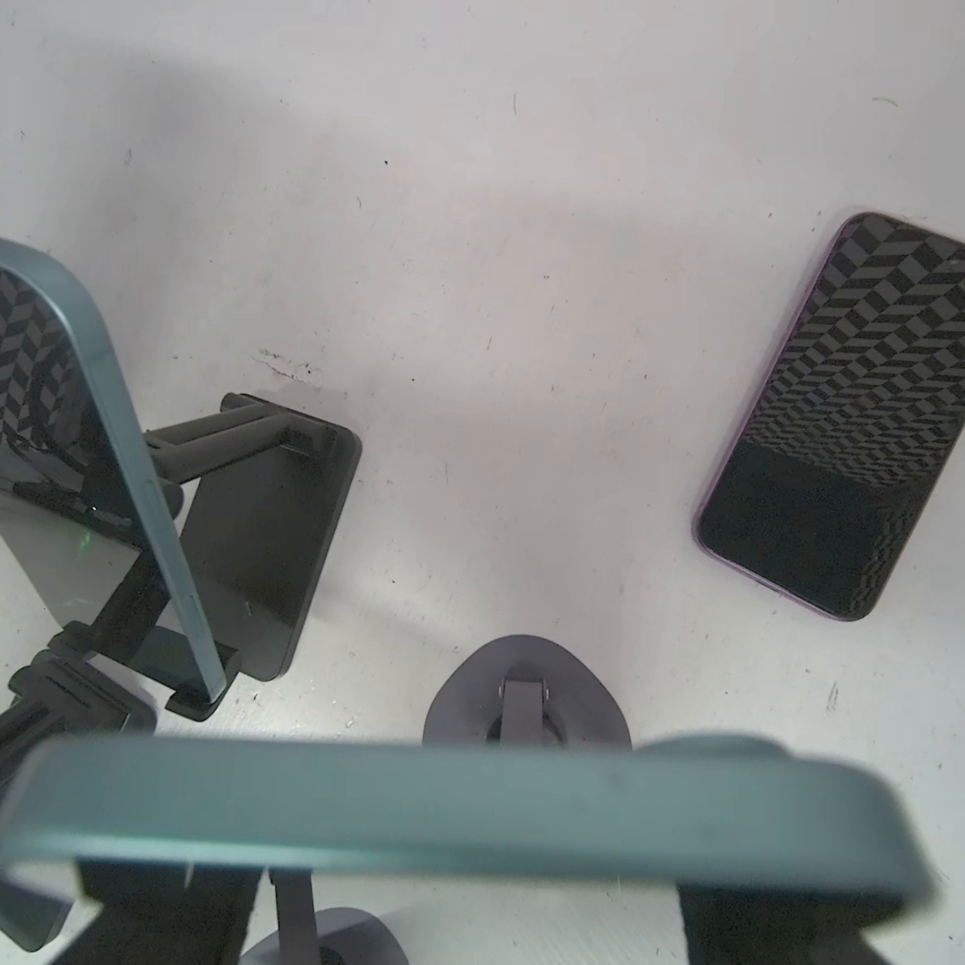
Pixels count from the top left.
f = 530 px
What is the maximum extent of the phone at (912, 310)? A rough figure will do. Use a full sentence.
The estimated length of the phone at (912, 310) is 15 centimeters.
